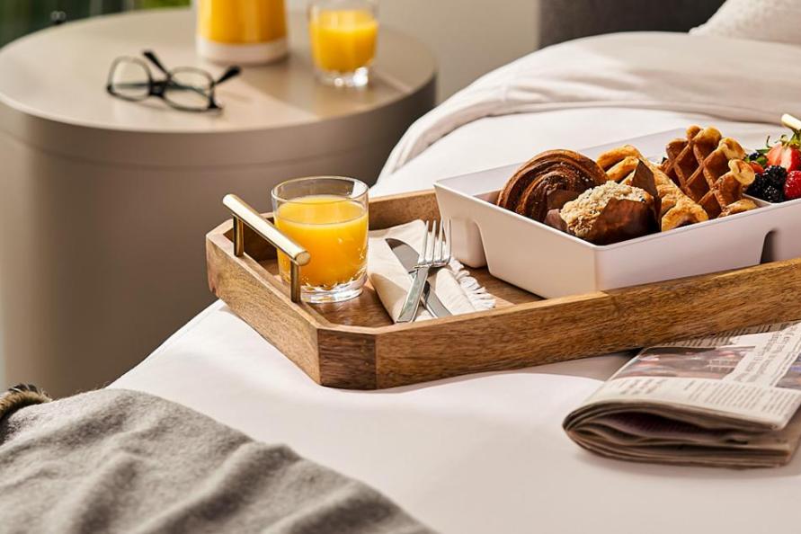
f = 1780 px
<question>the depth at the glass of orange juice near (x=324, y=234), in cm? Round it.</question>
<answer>About 128 centimetres</answer>
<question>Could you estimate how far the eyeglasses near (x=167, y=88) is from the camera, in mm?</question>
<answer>About 2033 millimetres</answer>
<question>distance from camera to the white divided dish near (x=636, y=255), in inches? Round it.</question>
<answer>About 50 inches</answer>
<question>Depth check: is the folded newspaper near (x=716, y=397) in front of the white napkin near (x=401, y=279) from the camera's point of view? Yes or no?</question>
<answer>Yes</answer>
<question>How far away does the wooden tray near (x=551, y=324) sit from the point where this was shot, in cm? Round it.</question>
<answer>About 123 centimetres</answer>
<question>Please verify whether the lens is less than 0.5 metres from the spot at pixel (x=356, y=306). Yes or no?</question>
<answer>No</answer>
